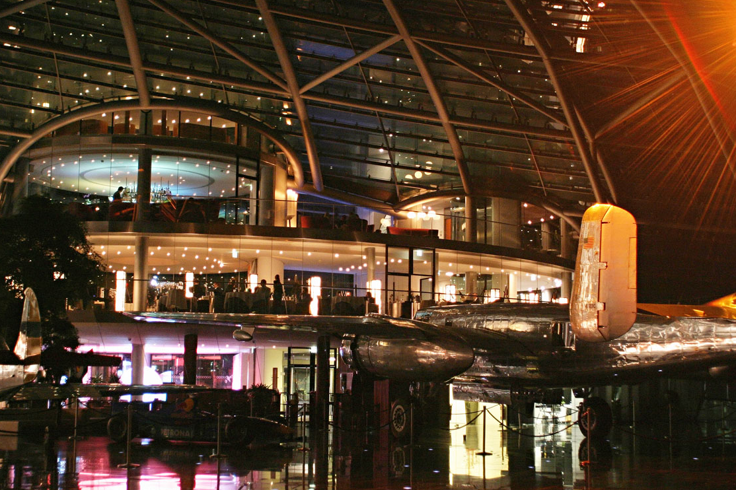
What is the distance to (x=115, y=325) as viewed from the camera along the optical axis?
98.1 ft

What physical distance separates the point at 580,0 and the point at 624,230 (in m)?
22.5

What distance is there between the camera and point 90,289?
2749 centimetres

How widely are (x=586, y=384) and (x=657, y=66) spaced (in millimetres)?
22137

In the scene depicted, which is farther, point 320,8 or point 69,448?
point 320,8

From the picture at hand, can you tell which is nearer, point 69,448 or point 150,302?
point 69,448

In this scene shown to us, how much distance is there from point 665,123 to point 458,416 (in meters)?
18.8

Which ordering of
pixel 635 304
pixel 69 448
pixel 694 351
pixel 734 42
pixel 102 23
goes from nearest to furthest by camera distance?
pixel 635 304, pixel 694 351, pixel 69 448, pixel 734 42, pixel 102 23

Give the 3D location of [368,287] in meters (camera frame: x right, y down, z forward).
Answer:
(0.02, 1.91, 32.56)

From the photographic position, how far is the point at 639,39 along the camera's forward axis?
32.6 metres

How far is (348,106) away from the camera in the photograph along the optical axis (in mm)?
39329

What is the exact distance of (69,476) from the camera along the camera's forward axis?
13.0 metres

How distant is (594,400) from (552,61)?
18.9m

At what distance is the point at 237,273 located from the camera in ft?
113

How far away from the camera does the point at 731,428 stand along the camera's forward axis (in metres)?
25.7

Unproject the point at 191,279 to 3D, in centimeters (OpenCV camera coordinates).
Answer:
(-716, 141, 2959)

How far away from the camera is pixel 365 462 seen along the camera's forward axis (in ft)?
50.9

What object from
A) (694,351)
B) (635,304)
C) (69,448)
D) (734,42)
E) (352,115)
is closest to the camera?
(635,304)

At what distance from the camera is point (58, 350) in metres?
22.7

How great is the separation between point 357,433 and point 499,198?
82.1ft

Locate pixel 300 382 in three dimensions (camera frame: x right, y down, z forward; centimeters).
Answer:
(-326, 667, 3548)

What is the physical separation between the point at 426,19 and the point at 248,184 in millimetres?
12609

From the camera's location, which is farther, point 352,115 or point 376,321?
point 352,115
